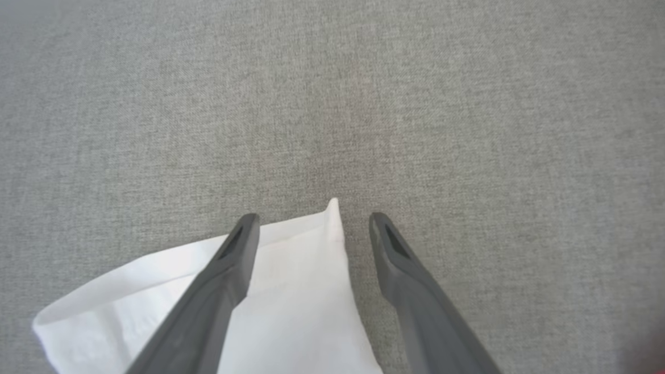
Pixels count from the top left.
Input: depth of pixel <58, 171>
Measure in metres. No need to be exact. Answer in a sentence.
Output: From the viewpoint of this photo, pixel <58, 171> is 0.12 m away.
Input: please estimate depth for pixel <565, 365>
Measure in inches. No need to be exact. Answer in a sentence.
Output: Pixel <565, 365> sits 4 in from the camera.
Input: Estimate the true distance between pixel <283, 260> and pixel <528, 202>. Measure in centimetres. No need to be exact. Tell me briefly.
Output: Straight-line distance, pixel <283, 260> to pixel <528, 202>: 10 cm.
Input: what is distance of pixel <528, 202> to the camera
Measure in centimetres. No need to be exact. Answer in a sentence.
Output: Seen from the camera, pixel <528, 202> lies at a depth of 11 cm.
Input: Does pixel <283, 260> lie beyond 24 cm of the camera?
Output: No.
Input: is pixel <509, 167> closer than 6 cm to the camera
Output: No.
